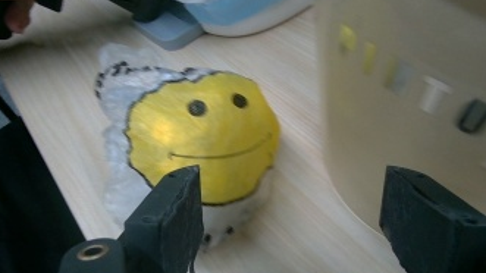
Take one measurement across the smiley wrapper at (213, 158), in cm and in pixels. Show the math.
True span ≈ 7.7 cm
Edges: (106, 149), (273, 164)
Apparent span = √((273 − 106)² + (164 − 149)²) = 168 px
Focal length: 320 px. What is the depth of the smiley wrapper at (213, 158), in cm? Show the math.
Depth = focal length × true span ÷ apparent span = 320 × 7.7 ÷ 168 = 14.7 cm
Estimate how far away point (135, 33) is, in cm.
28.6
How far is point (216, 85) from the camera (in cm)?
14.7
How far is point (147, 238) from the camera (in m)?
0.066
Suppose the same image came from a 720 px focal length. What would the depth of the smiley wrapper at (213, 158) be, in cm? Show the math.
Depth = focal length × true span ÷ apparent span = 720 × 7.7 ÷ 168 = 33.0 cm
